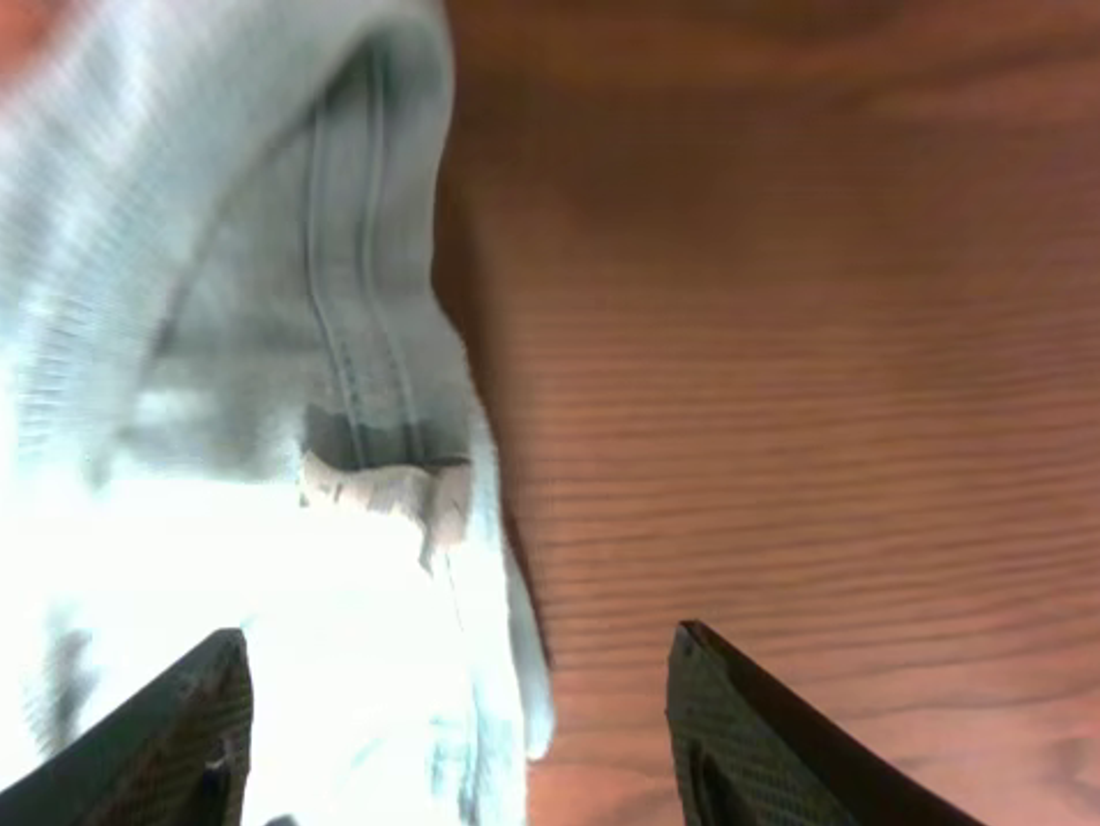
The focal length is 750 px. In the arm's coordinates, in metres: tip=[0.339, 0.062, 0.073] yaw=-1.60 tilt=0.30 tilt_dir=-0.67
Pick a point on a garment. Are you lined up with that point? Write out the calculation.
Garment: pixel (104, 324)
Where the gripper would land: (393, 505)
Gap right in the image ≈ -0.058 m
Gap up in the image ≈ 0.040 m
Image right, in the arm's axes = (cos(yaw), sin(yaw)) = (cos(-1.60), sin(-1.60)) = (-0.029, -1.000)
Image up, in the arm's axes = (-sin(yaw), cos(yaw)) = (1.000, -0.029)
Move = gap right × image right + gap up × image up = -0.058 × (-0.029, -1.000) + 0.040 × (1.000, -0.029) = (0.042, 0.057) m
Goal = tip + move = (0.339, 0.062) + (0.042, 0.057) = (0.381, 0.119) m
Distance to move = √(0.042² + 0.057²) = 0.071 m
Lined up (within 0.02 m)? 0.071 ≥ 0.02, so no
